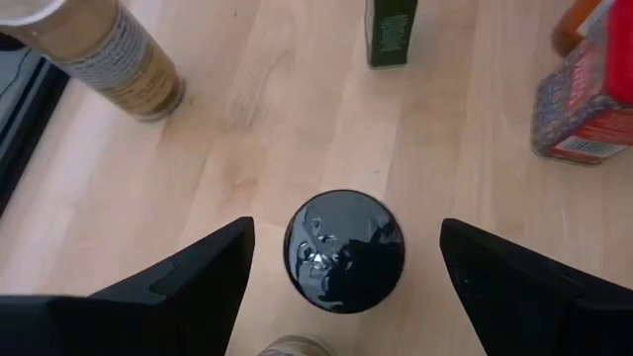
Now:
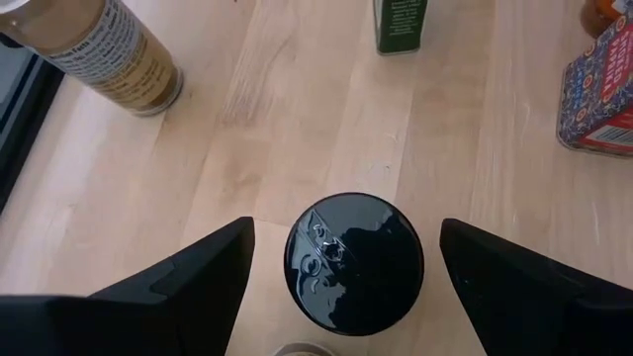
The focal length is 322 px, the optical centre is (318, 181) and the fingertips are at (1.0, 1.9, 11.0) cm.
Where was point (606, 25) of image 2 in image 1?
[572, 47]
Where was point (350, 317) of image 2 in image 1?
[341, 298]
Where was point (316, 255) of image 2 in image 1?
[312, 243]
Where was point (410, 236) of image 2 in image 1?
[396, 231]
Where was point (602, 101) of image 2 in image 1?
[568, 114]
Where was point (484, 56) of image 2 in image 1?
[465, 71]
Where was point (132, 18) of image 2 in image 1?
[140, 30]
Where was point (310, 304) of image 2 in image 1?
[306, 286]
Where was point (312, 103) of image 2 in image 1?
[306, 112]
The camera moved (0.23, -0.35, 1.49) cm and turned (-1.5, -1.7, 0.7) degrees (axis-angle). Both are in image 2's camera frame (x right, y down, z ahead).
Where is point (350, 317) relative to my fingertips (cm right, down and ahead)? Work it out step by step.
Same point in image 1: (341, 298)
Lens distortion: small
Corrected for the turn = (341, 298) rotated by (1.5, 1.7, -0.7) degrees = (352, 288)
Disparity in y = 288 − 317 = -29 px
Pixels from centre = 288 − 181 = 107 px
Depth = (focal length × move down − pixels from centre × move ahead) ÷ disparity = (322 × (-0.35) − 107 × 1.49) ÷ (-29) = (-112.7 − 159.43) ÷ (-29) = -272.13 ÷ (-29) = 9.4 cm
Right of the camera = (x − centre x) × depth ÷ focal length = (350 − 318) × 9.4 ÷ 322 = 0.9 cm
Down from the camera = (y − centre y) × depth ÷ focal length = (317 − 181) × 9.4 ÷ 322 = 4.0 cm
Offset = (right, down, depth) − fingertips = (0.9, 4.0, 9.4) − (1.0, 1.9, 11.0) = (-0.1, 2.1, -1.6) cm
If I closed now, would that point be between the fingertips? maybe
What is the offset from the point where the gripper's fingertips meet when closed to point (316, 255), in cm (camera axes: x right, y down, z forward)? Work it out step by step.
Same point in image 1: (312, 243)
Lens distortion: small
Corrected for the turn = (312, 243) rotated by (1.5, 1.7, -0.7) degrees = (322, 234)
Disparity in y = 234 − 255 = -21 px
Pixels from centre = 234 − 181 = 53 px
Depth = (focal length × move down − pixels from centre × move ahead) ÷ disparity = (322 × (-0.35) − 53 × 1.49) ÷ (-21) = (-112.7 − 78.97) ÷ (-21) = -191.67 ÷ (-21) = 9.1 cm
Right of the camera = (x − centre x) × depth ÷ focal length = (316 − 318) × 9.1 ÷ 322 = -0.1 cm
Down from the camera = (y − centre y) × depth ÷ focal length = (255 − 181) × 9.1 ÷ 322 = 2.1 cm
Offset = (right, down, depth) − fingertips = (-0.1, 2.1, 9.1) − (1.0, 1.9, 11.0) = (-1.1, 0.2, -1.9) cm
If I closed now, would that point be between the fingertips? yes
